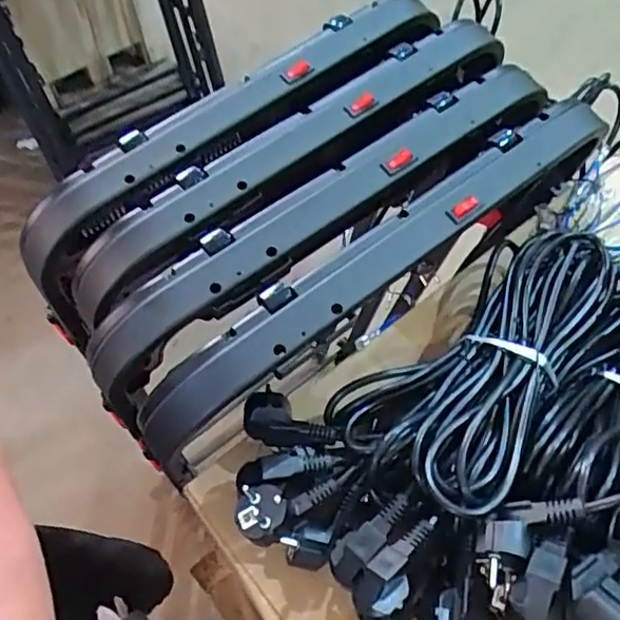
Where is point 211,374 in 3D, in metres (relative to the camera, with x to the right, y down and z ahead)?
(-0.066, 0.044, 0.423)

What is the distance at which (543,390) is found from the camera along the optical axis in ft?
1.50

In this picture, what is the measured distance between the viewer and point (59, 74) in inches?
86.87

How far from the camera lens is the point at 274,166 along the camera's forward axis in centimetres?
51.3

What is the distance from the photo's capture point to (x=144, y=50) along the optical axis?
2.29 metres

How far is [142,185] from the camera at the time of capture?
51.3 cm

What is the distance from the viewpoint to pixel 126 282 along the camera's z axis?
1.656 feet

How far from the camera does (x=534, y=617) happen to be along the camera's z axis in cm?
33.7

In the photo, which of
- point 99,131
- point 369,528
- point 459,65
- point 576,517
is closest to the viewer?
point 576,517

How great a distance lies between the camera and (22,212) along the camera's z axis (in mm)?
1898

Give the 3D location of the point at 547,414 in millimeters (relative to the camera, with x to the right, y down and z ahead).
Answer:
(171, 75, 452)

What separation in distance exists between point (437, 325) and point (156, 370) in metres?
0.26

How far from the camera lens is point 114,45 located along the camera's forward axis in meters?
2.38

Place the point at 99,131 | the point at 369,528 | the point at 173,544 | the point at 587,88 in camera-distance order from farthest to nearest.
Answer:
1. the point at 99,131
2. the point at 173,544
3. the point at 587,88
4. the point at 369,528

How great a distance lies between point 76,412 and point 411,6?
1.16m

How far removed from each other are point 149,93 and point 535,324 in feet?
6.57

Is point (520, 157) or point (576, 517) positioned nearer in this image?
point (576, 517)

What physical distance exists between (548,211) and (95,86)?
2.06 metres

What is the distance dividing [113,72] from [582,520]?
232.2 cm

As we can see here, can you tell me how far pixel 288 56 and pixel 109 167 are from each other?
0.642 feet

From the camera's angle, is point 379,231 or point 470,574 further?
point 379,231

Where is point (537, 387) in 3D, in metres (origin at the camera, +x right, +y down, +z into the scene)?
(0.164, 0.056, 0.452)

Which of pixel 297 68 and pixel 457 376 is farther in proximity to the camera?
pixel 297 68
